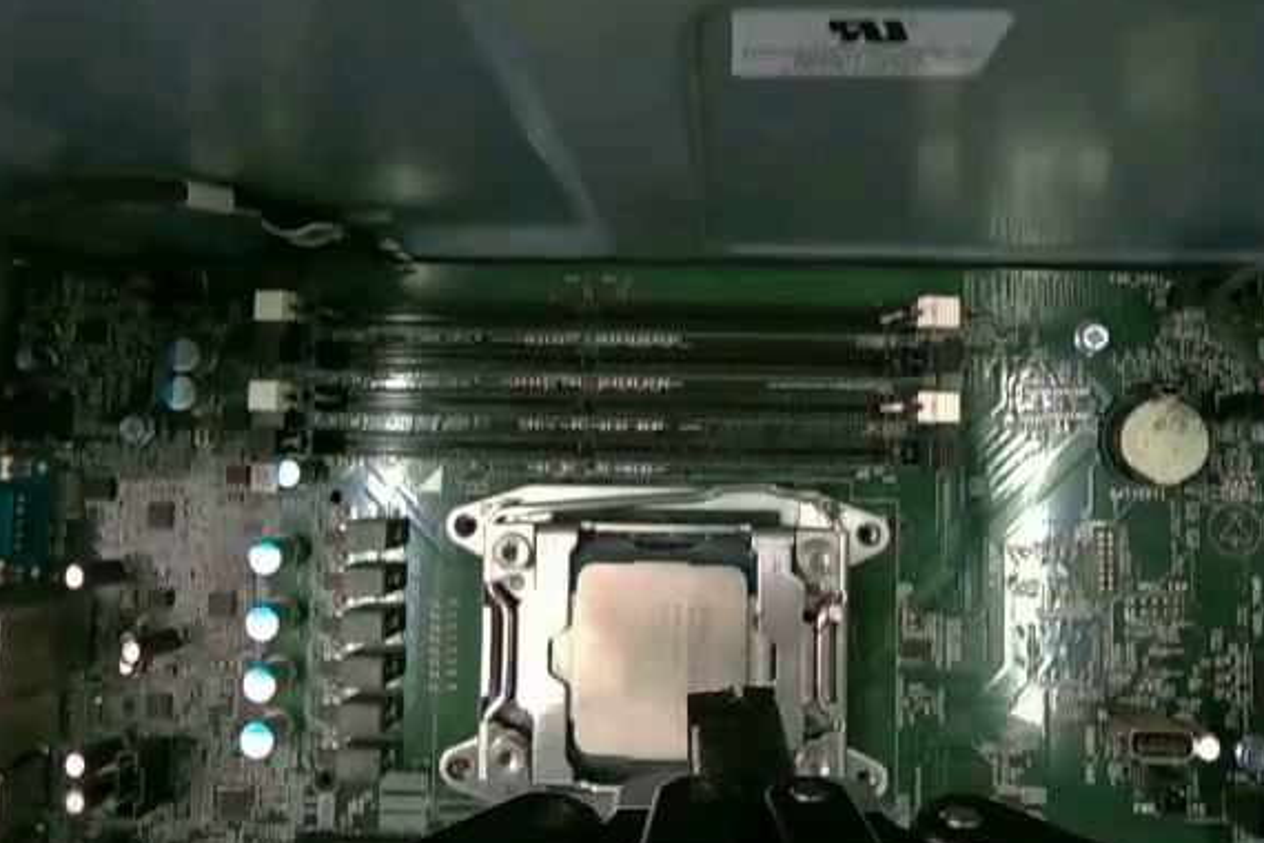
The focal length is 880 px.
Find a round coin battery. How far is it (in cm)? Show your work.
Location: (1154, 435)
Opposite edges: (1154, 389), (1154, 486)
Apparent size = 486 − 389 = 97 px
Real size ≈ 2.2 cm
Depth = focal length × real size ÷ apparent size = 880 × 2.2 ÷ 97 = 20.0 cm
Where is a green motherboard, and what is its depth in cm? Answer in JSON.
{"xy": [1043, 511], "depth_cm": 20.3}
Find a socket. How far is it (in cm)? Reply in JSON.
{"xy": [659, 648], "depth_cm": 19.6}
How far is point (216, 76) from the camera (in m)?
0.119
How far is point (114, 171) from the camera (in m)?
0.155
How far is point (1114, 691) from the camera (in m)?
0.200
